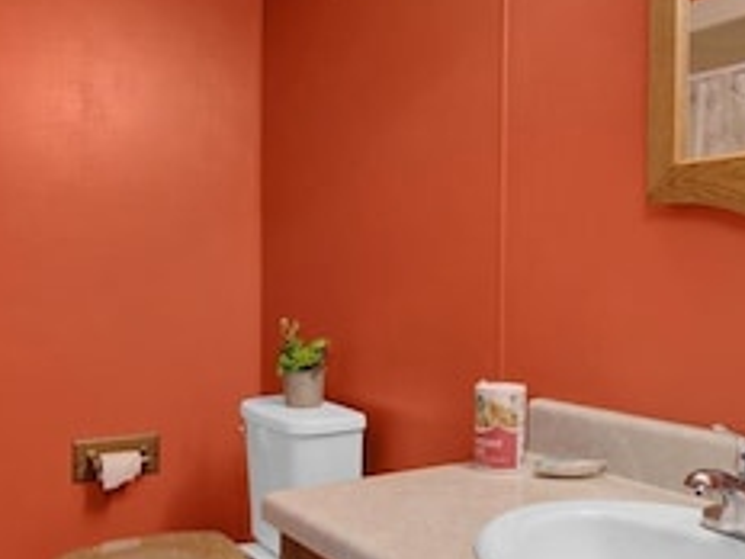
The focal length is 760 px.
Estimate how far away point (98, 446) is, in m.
2.211
